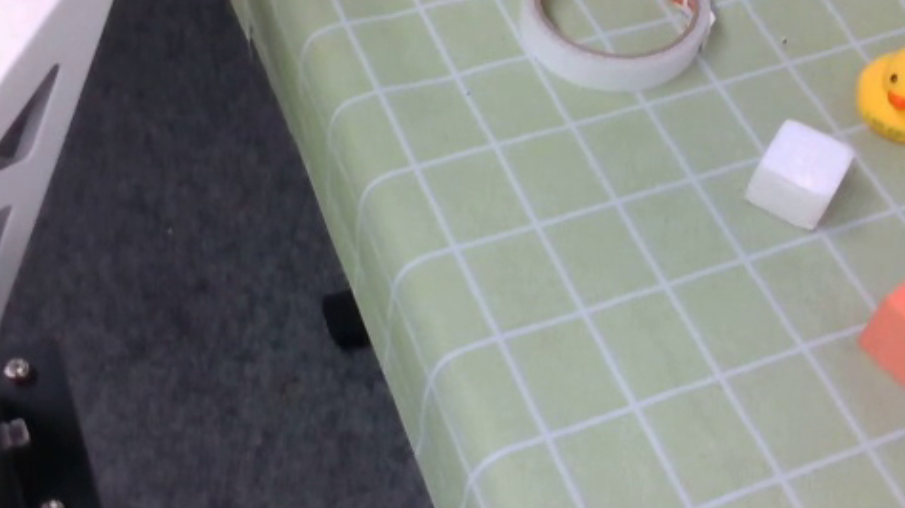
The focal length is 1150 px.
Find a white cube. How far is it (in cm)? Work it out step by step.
Position in the image: (802, 167)
Endpoints: (778, 214), (821, 133)
Size in the image = sqrt((821 - 778)**2 + (214 - 133)**2) = 92 px
Actual size ~ 4.0 cm
Distance from the camera = focal length * actual size / size in the image = 1150 * 4.0 / 92 = 50.0 cm
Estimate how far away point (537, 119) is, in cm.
55.5
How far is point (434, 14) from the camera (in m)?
0.589
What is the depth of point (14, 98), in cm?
51.5
